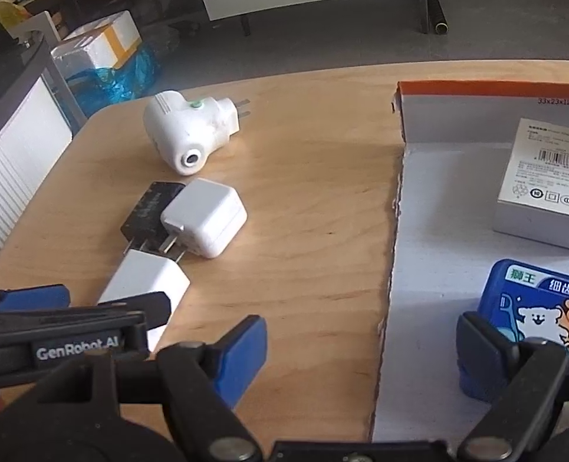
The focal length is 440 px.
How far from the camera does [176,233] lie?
0.268 metres

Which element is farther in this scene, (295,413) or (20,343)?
(295,413)

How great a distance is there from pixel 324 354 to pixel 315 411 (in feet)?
0.099

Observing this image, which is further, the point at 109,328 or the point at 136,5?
the point at 136,5

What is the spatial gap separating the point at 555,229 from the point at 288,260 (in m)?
0.151

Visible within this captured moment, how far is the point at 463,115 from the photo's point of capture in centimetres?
26.0

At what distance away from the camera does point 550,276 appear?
0.536 ft

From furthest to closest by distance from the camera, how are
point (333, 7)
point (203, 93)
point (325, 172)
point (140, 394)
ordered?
point (333, 7), point (203, 93), point (325, 172), point (140, 394)

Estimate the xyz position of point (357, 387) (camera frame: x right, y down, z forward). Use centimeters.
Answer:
(3.2, 7.4, 19.5)

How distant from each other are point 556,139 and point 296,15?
143.5 cm

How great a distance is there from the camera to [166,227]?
27.0cm

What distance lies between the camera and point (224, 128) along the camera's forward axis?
32.8 cm

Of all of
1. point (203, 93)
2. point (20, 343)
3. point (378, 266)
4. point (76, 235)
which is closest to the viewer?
point (20, 343)

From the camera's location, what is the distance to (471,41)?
3.584 ft

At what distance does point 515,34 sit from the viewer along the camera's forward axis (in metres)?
1.074

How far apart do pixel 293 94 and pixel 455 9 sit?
46.65 inches

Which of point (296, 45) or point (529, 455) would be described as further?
point (296, 45)

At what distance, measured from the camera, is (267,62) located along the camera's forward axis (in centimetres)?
126.9

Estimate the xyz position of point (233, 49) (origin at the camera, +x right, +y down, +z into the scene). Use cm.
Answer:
(-18.8, -60.7, 139.7)

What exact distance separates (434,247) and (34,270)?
1.009 feet

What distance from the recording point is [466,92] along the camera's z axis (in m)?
0.248

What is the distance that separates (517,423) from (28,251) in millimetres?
390

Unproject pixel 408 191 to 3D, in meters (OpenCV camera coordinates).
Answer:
(0.076, -0.024, 0.262)
